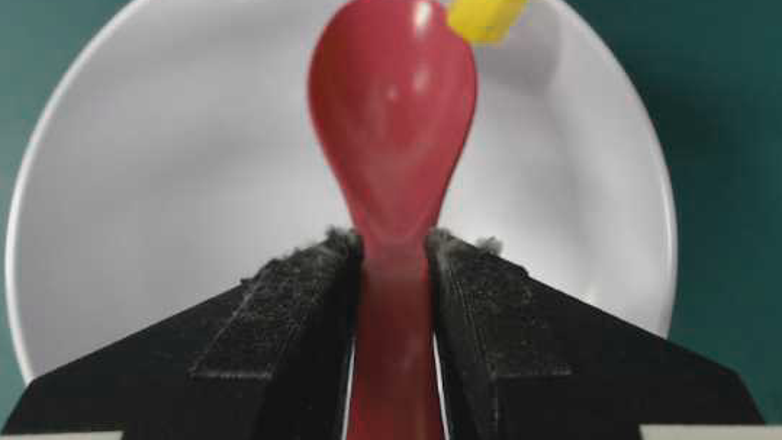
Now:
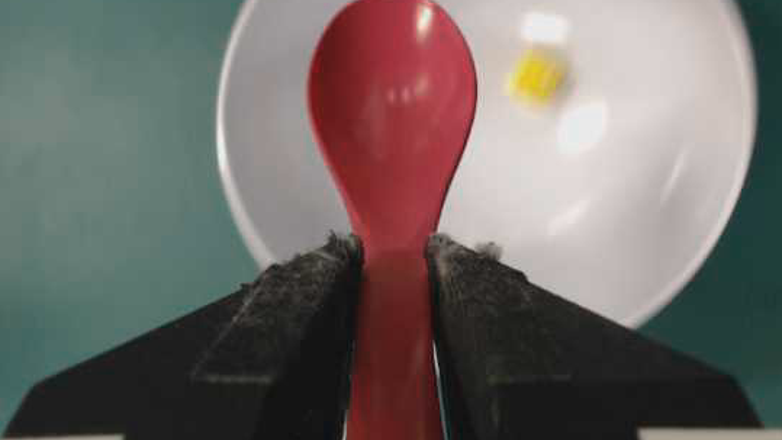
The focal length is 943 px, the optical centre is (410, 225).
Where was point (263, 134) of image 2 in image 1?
[78, 277]
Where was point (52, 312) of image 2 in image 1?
out of view
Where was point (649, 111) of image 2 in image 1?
[552, 236]
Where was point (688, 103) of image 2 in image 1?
[597, 231]
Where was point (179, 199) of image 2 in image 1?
out of view
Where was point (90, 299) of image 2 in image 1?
out of view
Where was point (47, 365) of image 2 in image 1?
out of view
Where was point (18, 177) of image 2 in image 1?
out of view
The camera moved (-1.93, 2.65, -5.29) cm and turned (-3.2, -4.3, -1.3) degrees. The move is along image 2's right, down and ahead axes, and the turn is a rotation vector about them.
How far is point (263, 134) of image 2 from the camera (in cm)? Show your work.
Same point in image 1: (78, 277)
Lens distortion: small
With the camera's turn undone = (78, 277) rotated by (3.2, 4.3, 1.3) degrees = (156, 217)
Shift in x = 156 - 263 = -107 px
Pixels from centre = 156 - 410 = -254 px
Depth = (focal length * move right - pixels from centre * move ahead) / shift = (943 * (-1.93) - (-254) * (-5.29)) / (-107) = (-1819.99 - 1343.66) / (-107) = -3163.65 / (-107) = 29.6 cm
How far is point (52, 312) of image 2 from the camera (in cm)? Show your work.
Same point in image 1: out of view, so can't triangulate
Depth ≈ 35.5 cm
